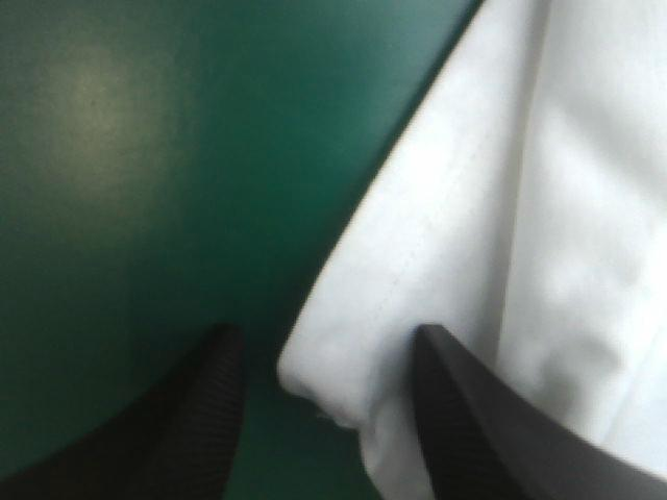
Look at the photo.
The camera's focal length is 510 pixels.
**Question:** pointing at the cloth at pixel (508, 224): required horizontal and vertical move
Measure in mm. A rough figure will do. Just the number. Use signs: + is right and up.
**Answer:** 39, 30

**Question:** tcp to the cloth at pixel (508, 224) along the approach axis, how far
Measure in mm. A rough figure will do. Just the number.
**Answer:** 9

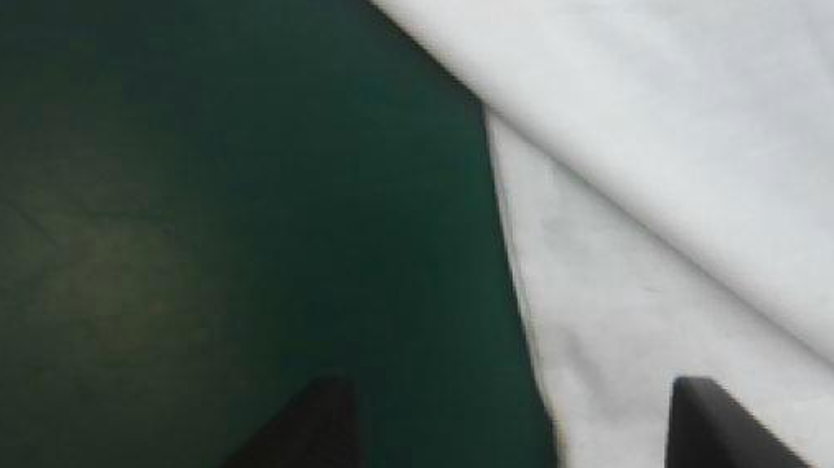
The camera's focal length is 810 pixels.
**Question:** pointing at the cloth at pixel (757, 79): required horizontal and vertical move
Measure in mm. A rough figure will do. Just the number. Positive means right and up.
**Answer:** 59, 34

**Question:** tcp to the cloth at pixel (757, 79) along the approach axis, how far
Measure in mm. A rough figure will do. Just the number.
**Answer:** 97

